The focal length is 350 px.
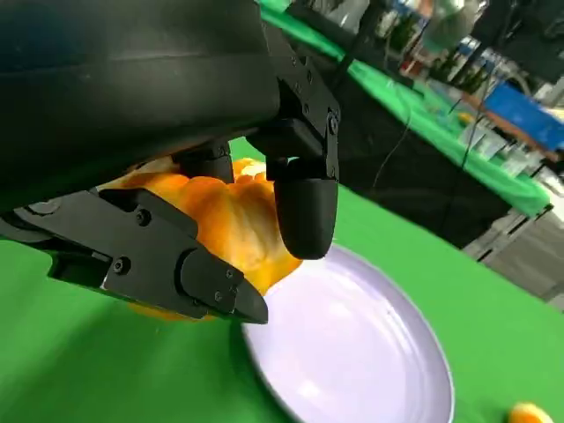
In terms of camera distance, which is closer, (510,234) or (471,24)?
(510,234)

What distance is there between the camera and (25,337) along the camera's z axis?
18.9 cm

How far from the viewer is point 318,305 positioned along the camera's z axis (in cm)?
31.7

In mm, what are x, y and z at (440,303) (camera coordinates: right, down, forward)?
(190, 113, 426)

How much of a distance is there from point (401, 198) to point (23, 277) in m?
0.951

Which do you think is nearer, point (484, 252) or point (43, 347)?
point (43, 347)

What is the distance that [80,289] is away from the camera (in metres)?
0.225

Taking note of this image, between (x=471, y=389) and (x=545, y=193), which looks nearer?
(x=471, y=389)

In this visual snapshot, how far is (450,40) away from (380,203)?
89.5cm

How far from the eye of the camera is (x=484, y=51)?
7.365 feet

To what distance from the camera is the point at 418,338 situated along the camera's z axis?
1.075 ft

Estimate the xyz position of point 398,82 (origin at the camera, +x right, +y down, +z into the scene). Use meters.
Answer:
(0.361, -0.422, 1.111)

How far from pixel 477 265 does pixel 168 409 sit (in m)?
0.542

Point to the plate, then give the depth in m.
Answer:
(370,361), 0.295 m

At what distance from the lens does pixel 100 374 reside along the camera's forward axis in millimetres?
193

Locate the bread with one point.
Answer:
[225,221]

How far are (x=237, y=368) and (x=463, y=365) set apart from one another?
0.825 feet

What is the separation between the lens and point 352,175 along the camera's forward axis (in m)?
1.005

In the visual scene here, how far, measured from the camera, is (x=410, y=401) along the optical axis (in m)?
0.280
